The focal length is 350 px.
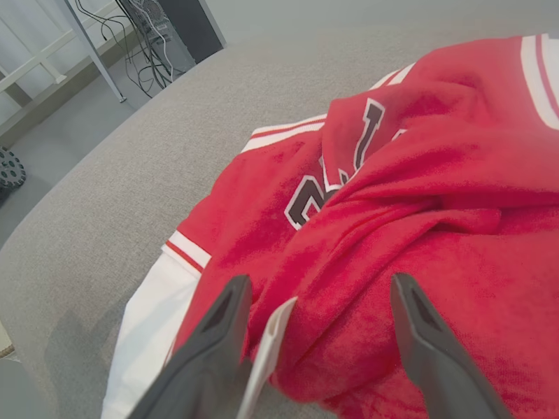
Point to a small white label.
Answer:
(265, 354)

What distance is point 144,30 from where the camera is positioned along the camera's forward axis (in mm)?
1338

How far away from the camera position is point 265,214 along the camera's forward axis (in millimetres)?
159

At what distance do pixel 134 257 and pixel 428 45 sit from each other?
312 mm

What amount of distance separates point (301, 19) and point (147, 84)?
1265mm

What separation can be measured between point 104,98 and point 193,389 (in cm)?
213.6

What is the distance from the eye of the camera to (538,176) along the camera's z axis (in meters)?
0.108

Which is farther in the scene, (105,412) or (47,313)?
(47,313)

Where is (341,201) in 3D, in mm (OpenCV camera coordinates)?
(22, -3, 123)

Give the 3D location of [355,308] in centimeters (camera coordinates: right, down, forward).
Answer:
(2.4, 3.1, 10.5)

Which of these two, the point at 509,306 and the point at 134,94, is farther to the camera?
the point at 134,94

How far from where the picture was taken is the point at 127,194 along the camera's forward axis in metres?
0.330

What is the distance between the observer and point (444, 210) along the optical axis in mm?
117

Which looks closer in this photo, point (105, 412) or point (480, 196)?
point (480, 196)

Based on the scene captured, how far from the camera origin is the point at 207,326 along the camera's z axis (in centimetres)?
8.4

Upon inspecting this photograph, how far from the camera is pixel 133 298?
214 millimetres

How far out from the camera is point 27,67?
1.969 meters

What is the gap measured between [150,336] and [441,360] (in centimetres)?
16.5
